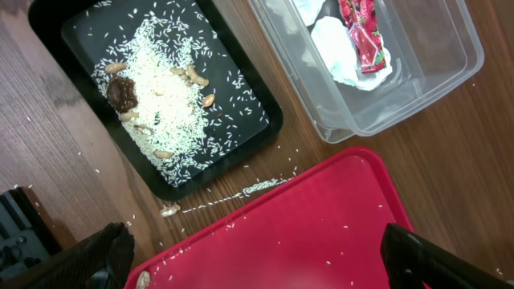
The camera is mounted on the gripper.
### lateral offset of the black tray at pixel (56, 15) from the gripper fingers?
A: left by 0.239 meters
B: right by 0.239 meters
A: left by 0.239 meters

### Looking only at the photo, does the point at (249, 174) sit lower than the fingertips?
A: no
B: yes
A: no

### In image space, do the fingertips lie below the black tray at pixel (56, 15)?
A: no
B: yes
B: yes

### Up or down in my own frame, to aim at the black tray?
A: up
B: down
A: up

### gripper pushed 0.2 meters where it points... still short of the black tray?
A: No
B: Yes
B: Yes

